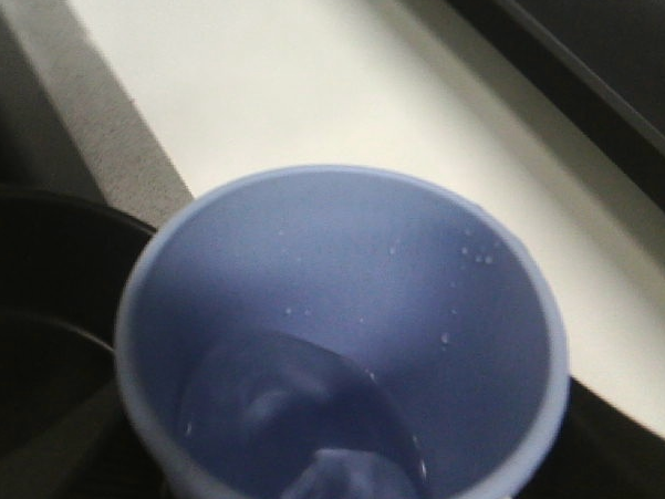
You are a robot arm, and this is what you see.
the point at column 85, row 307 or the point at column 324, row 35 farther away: the point at column 324, row 35
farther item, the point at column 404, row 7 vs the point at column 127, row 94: the point at column 127, row 94
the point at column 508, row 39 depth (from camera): 11.7 inches
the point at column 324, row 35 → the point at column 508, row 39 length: 7.5 inches
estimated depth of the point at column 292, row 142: 18.5 inches
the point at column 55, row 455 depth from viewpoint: 3.0 inches
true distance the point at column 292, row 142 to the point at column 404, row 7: 5.6 inches
